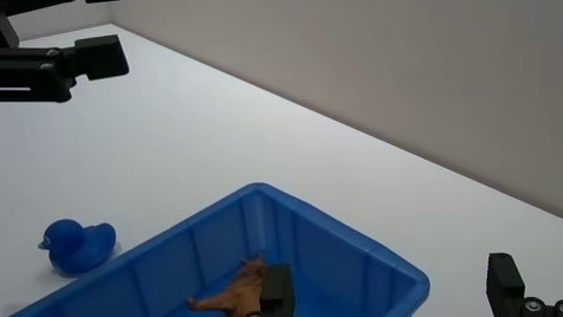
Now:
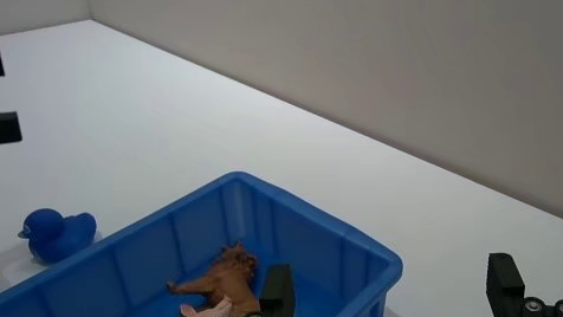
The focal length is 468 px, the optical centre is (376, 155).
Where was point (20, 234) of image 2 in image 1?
[40, 246]
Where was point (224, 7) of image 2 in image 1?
[244, 13]
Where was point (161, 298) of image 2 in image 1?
[180, 313]
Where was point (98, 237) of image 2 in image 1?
[118, 249]
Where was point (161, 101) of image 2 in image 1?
[181, 107]
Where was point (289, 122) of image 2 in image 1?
[309, 129]
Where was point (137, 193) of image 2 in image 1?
[157, 202]
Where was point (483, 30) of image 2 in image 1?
[511, 36]
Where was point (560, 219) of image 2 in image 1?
out of view
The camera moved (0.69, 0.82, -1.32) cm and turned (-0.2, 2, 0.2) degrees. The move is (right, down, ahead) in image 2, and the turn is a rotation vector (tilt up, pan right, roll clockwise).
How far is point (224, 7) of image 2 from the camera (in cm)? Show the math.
In image 1: (244, 13)
Lens distortion: small
Corrected for the turn = (244, 13) rotated by (0.2, -2, -0.2) degrees = (226, 10)
Parallax in y = 10 − 7 = 3 px, too small to triangulate
Depth ≈ 68.6 cm
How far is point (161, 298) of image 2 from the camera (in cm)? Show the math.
In image 1: (180, 313)
Lens distortion: small
Corrected for the turn = (180, 313) rotated by (0.2, -2, -0.2) degrees = (161, 314)
Parallax in y = 314 − 298 = 16 px
Pixels from centre = 314 − 155 = 159 px
Depth = (focal length × move down − pixels from centre × move ahead) ÷ parallax = (468 × 0.82 − 159 × (-1.32)) ÷ 16 = (383.76 − (-209.88)) ÷ 16 = 593.64 ÷ 16 = 37.1 cm
